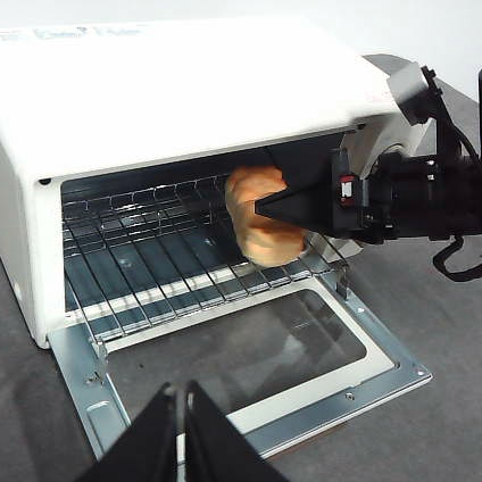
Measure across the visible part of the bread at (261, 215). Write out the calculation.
Physical size ≈ 10.1 cm
Edges: (243, 167), (281, 264)
Size in pixels = √((281 - 243)² + (264 - 167)²) = 104 px
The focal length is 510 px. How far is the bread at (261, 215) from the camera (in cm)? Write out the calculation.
Depth = focal length · physical size / size in pixels = 510 · 10.1 / 104 = 49.5 cm
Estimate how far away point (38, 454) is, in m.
0.391
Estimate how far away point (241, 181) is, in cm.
48.9
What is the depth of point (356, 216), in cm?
38.3
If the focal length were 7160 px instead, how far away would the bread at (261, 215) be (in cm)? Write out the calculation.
Depth = focal length · physical size / size in pixels = 7160 · 10.1 / 104 = 695.3 cm
